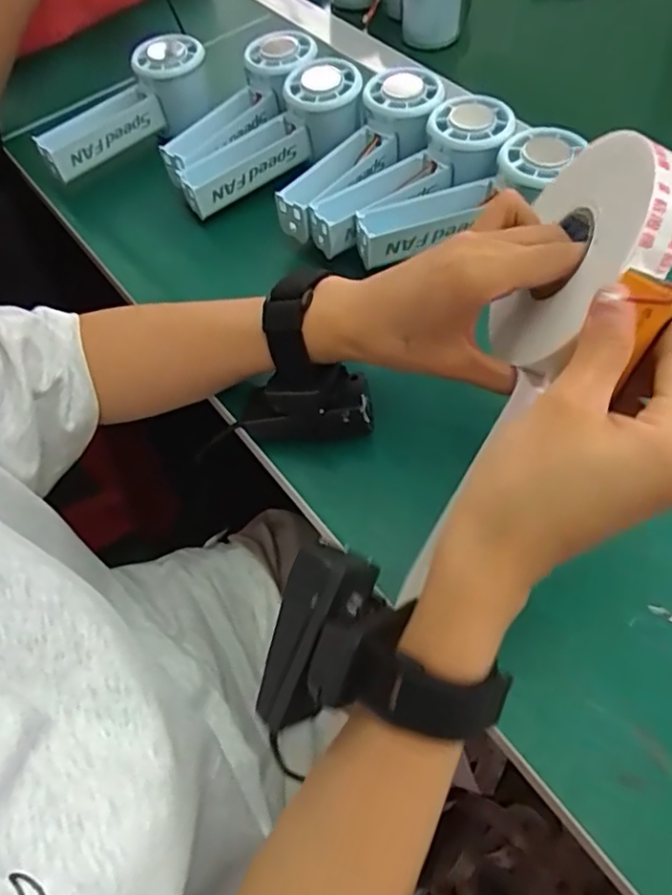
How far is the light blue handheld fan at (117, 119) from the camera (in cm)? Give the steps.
Opposite edges: (49, 168), (205, 51)
True size: about 15.6 cm
Size in pixels = sqrt((205 - 49)^2 + (168 - 51)^2) = 195 px
Focal length: about 610 px
Depth = focal length * true size / size in pixels = 610 * 15.6 / 195 = 48.8 cm
